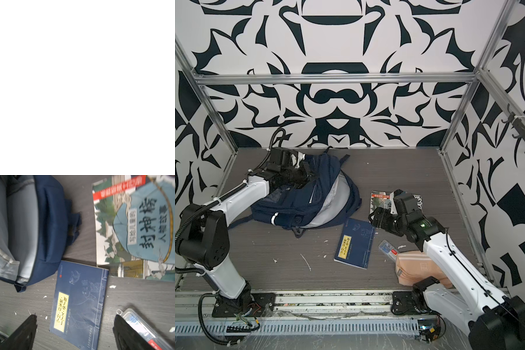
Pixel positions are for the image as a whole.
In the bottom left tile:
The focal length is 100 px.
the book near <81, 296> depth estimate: 23.6 cm
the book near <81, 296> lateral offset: right: 1.5 cm
